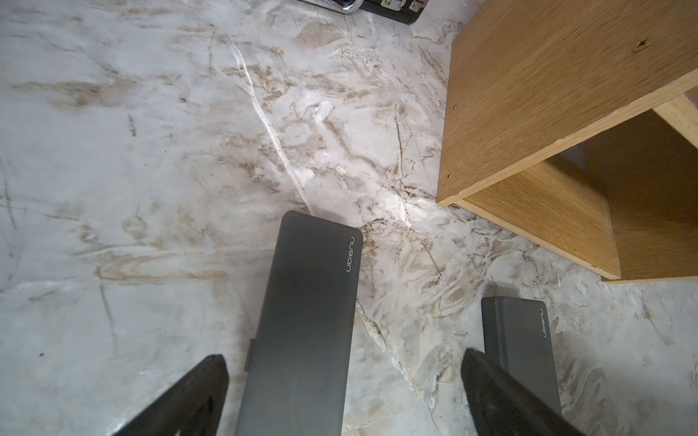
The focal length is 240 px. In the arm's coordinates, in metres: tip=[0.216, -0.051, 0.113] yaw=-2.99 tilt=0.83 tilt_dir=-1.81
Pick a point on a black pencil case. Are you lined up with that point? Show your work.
Black pencil case: at (306, 321)
Going straight down, the gripper lands at: (299, 339)
Offset right in the image ≈ 0.005 m
Offset up in the image ≈ 0.011 m
Image right, in the arm's axes = (cos(yaw), sin(yaw)) = (cos(-2.99), sin(-2.99)) = (-0.989, -0.151)
Image up, in the arm's axes = (-sin(yaw), cos(yaw)) = (0.151, -0.989)
Move = offset right × image right + offset up × image up = 0.005 × (-0.989, -0.151) + 0.011 × (0.151, -0.989) = (-0.003, -0.012) m
Target = tip + move = (0.216, -0.051) + (-0.003, -0.012) = (0.213, -0.063) m
Length of the move = √((-0.003)² + (-0.012)²) = 0.012 m
Lined up (within 0.02 m)? 0.012 < 0.02, so yes
